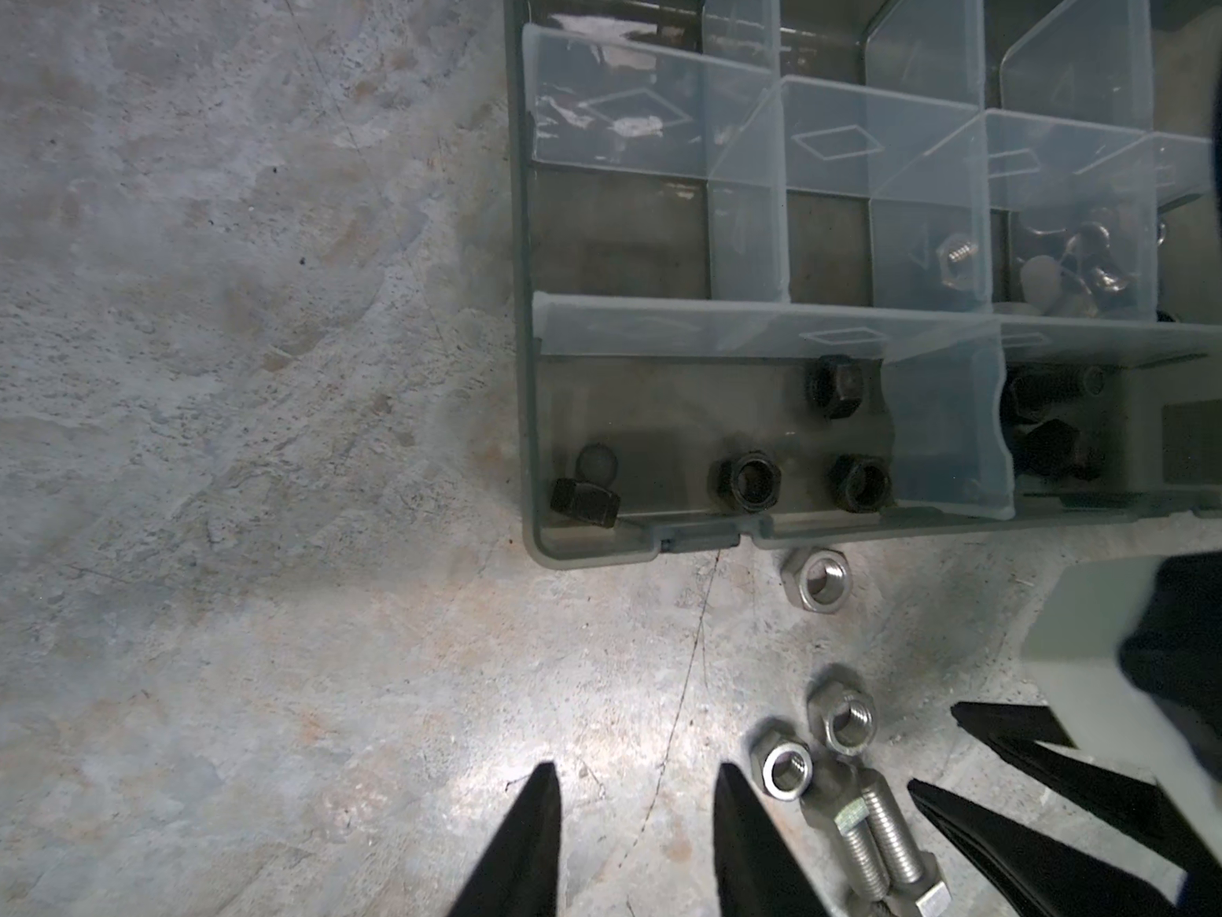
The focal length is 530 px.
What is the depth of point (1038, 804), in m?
0.245
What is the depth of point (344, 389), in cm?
17.9
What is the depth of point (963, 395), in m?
0.182
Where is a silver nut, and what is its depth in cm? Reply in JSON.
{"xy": [817, 575], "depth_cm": 21.6}
